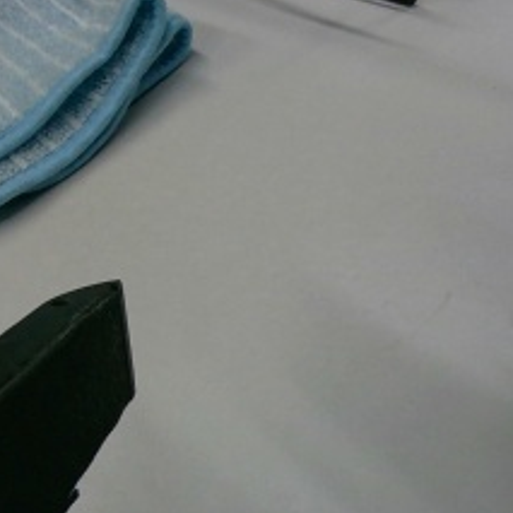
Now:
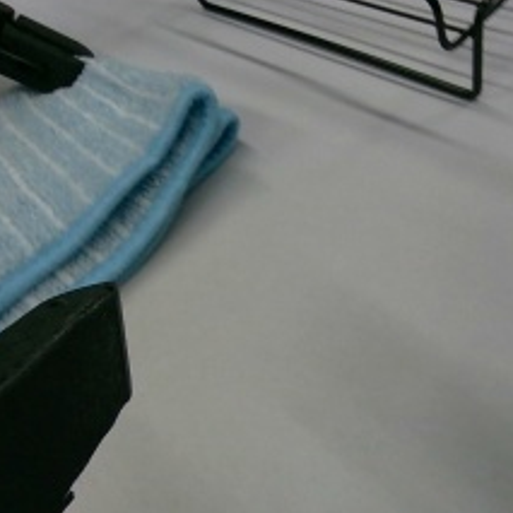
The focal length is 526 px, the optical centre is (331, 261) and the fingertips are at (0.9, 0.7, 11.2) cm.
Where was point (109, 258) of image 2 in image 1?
[61, 146]
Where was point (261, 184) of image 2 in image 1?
[212, 86]
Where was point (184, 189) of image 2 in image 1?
[134, 86]
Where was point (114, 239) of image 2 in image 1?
[67, 130]
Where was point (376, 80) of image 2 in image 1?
out of view
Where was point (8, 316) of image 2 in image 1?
out of view
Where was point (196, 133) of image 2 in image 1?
[146, 34]
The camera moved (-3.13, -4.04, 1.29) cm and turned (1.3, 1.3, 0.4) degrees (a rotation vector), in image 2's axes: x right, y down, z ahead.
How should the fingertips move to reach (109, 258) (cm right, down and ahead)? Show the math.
In image 1: (61, 146)
Lens distortion: small
Without the rotation = (61, 146) rotated by (-1.3, -1.3, -0.4) degrees = (46, 159)
Disparity in y = 159 - 258 = -99 px
Pixels from centre = 159 - 261 = -102 px
Depth = (focal length * move down - pixels from centre * move ahead) / disparity = (526 * (-4.04) - (-102) * 1.29) / (-99) = (-2125.04 - (-131.58)) / (-99) = -1993.46 / (-99) = 20.1 cm
Right of the camera = (x - centre x) * depth / focal length = (109 - 331) * 20.1 / 526 = -8.5 cm
Down from the camera = (y - centre y) * depth / focal length = (258 - 261) * 20.1 / 526 = -0.1 cm
Offset = (right, down, depth) - fingertips = (-8.5, -0.1, 20.1) - (0.9, 0.7, 11.2) = (-9.4, -0.8, 8.9) cm
Would the fingertips close on that exact spot? no
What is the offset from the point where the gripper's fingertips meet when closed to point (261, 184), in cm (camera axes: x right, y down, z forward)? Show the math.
In image 1: (212, 86)
Lens distortion: small
Without the rotation = (212, 86) rotated by (-1.3, -1.3, -0.4) degrees = (199, 99)
Disparity in y = 99 - 184 = -85 px
Pixels from centre = 99 - 261 = -162 px
Depth = (focal length * move down - pixels from centre * move ahead) / disparity = (526 * (-4.04) - (-162) * 1.29) / (-85) = (-2125.04 - (-208.98)) / (-85) = -1916.06 / (-85) = 22.5 cm
Right of the camera = (x - centre x) * depth / focal length = (261 - 331) * 22.5 / 526 = -3.0 cm
Down from the camera = (y - centre y) * depth / focal length = (184 - 261) * 22.5 / 526 = -3.3 cm
Offset = (right, down, depth) - fingertips = (-3.0, -3.3, 22.5) - (0.9, 0.7, 11.2) = (-3.9, -4.0, 11.3) cm
Would the fingertips close on that exact spot? no
